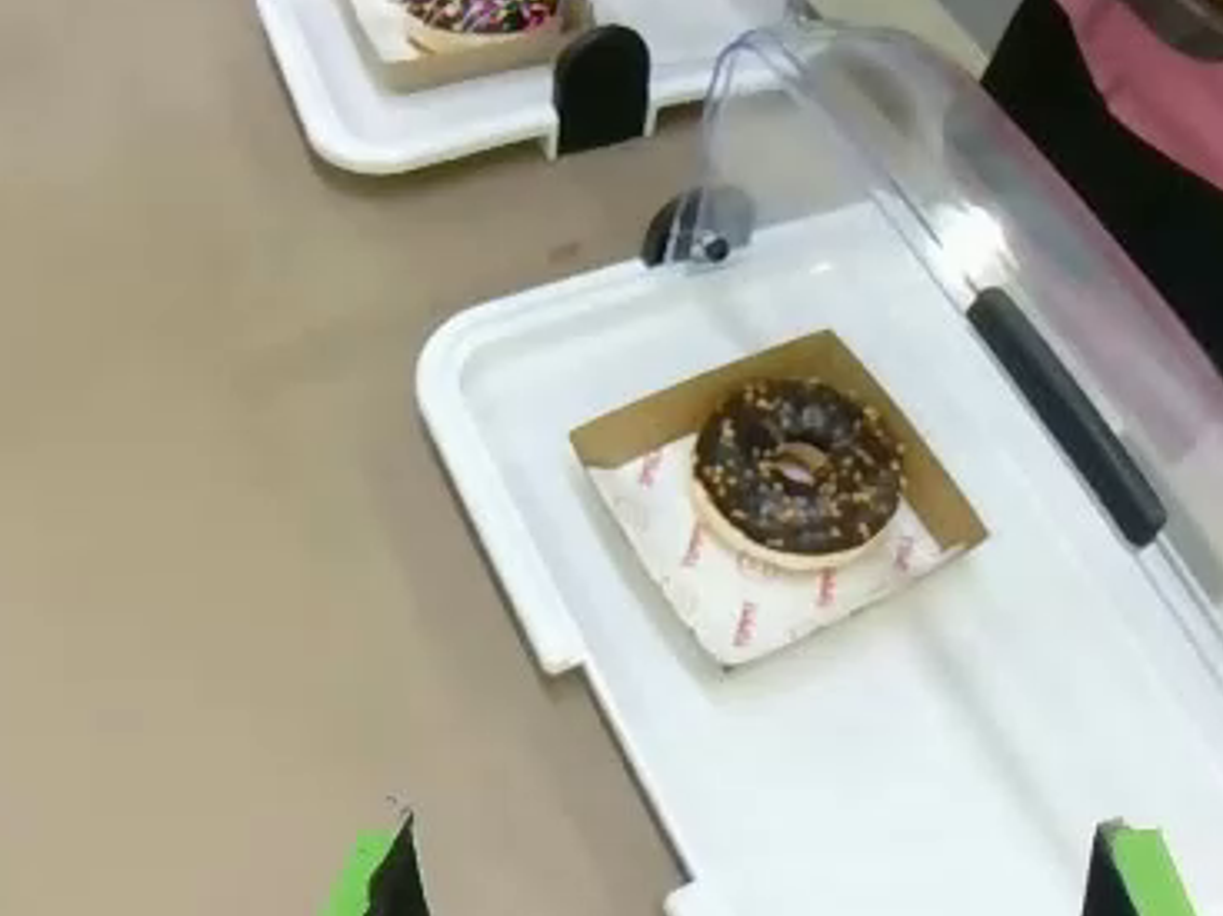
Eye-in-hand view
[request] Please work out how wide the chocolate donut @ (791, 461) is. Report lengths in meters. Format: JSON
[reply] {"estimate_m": 0.092}
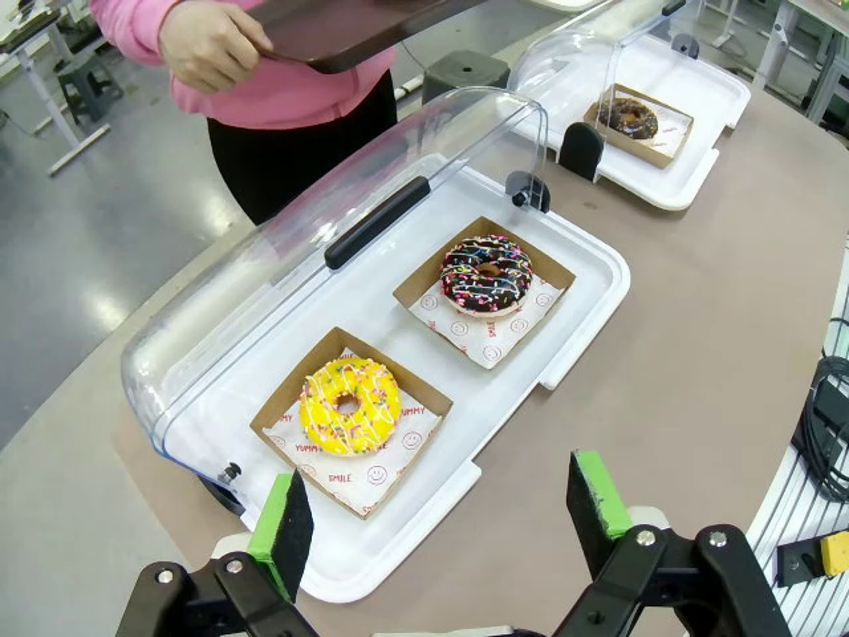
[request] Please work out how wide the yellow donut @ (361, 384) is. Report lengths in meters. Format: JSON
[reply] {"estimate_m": 0.092}
